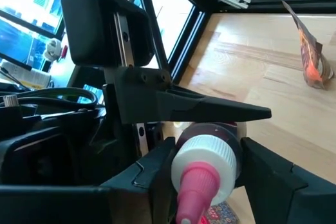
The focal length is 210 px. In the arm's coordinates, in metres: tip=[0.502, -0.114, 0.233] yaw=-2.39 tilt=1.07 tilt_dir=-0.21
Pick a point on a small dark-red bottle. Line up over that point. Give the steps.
Small dark-red bottle: at (206, 135)
Going straight down, the gripper lands at: (206, 146)
Offset right in the image ≈ 0.013 m
Offset up in the image ≈ -0.001 m
Image right, in the arm's axes = (cos(yaw), sin(yaw)) = (cos(-2.39), sin(-2.39)) = (-0.731, -0.683)
Image up, in the arm's axes = (-sin(yaw), cos(yaw)) = (0.683, -0.731)
Move = offset right × image right + offset up × image up = 0.013 × (-0.731, -0.683) + (-0.001) × (0.683, -0.731) = (-0.010, -0.008) m
New position = tip + move = (0.502, -0.114) + (-0.010, -0.008) = (0.492, -0.122) m
Distance to move = √((-0.010)² + (-0.008)²) = 0.013 m
Lined up before the move (within 0.02 m)? 0.013 < 0.02, so yes
